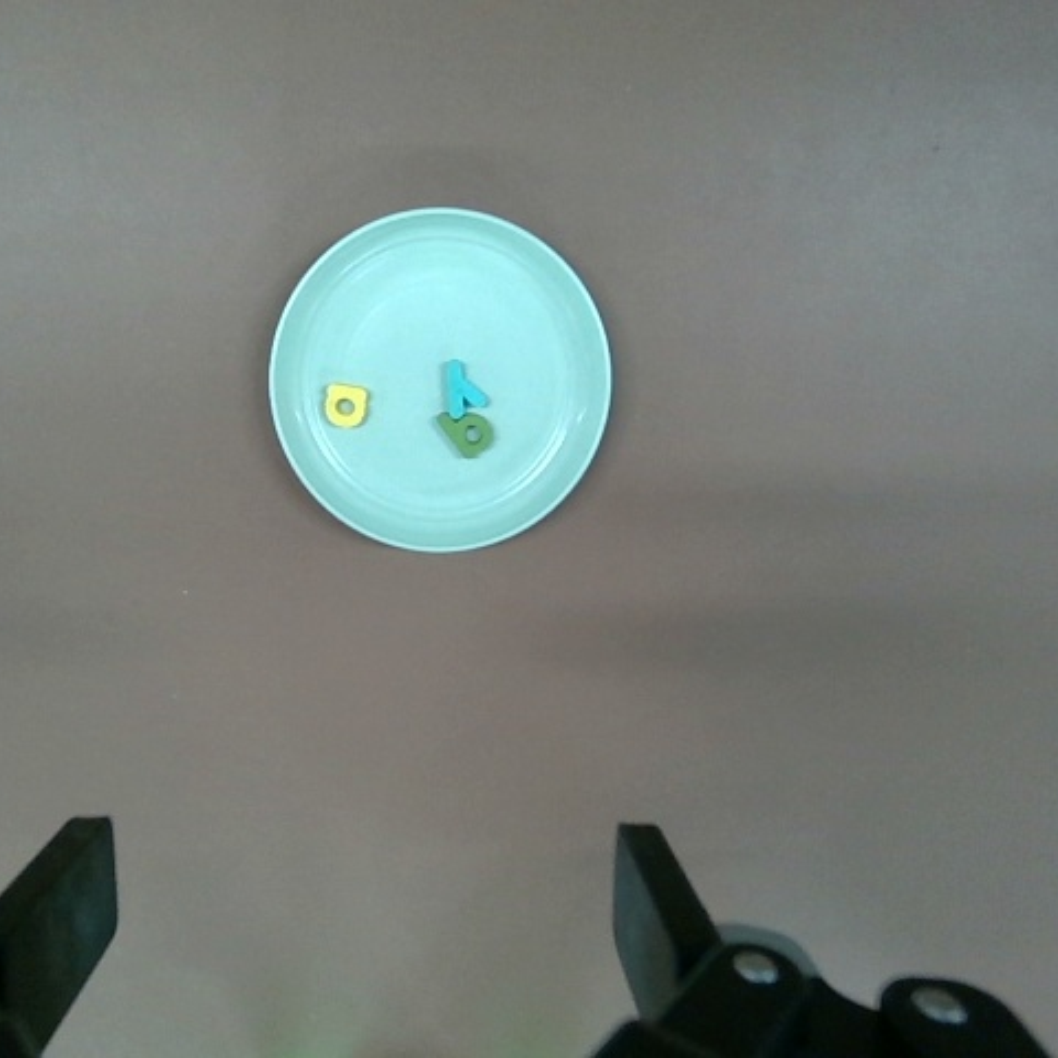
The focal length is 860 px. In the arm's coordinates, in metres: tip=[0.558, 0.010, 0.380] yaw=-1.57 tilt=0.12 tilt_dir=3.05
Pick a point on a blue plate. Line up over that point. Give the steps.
Blue plate: pixel (419, 292)
Where the gripper would land: (411, 488)
Offset right in the picture ≈ 0.007 m
Offset up in the picture ≈ 0.118 m
Picture right, in the arm's axes = (cos(yaw), sin(yaw)) = (cos(-1.57), sin(-1.57)) = (0.001, -1.000)
Picture up, in the arm's axes = (-sin(yaw), cos(yaw)) = (1.000, 0.001)
Move = offset right × picture right + offset up × picture up = 0.007 × (0.001, -1.000) + 0.118 × (1.000, 0.001) = (0.118, -0.007) m
Target = tip + move = (0.558, 0.010) + (0.118, -0.007) = (0.676, 0.003) m
Distance to move = √(0.118² + (-0.007)²) = 0.118 m
Lined up before moving (within 0.02 m)? 0.118 ≥ 0.02, so no
